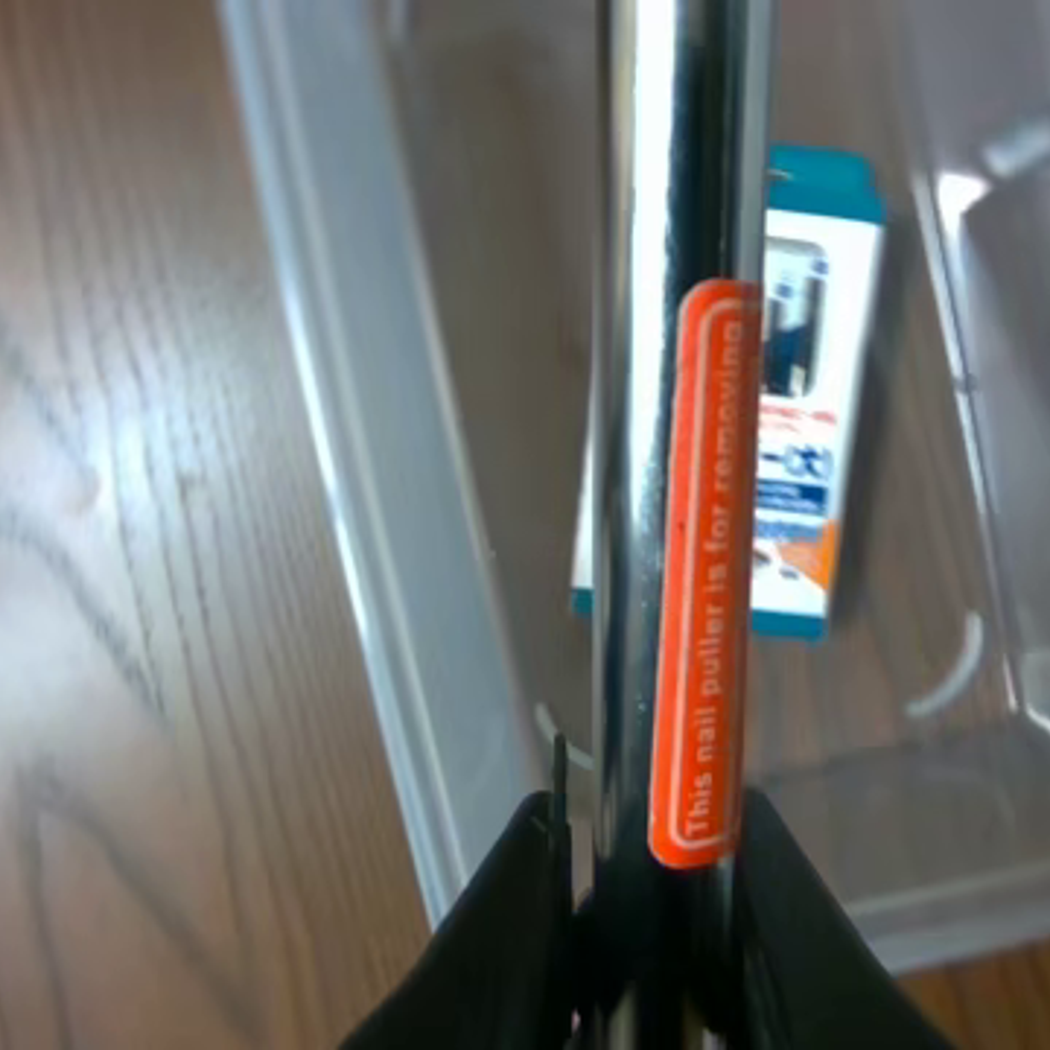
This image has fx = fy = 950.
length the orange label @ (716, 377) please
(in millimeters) 41 millimeters.
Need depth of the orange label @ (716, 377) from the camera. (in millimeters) I'd estimate 65 millimeters.
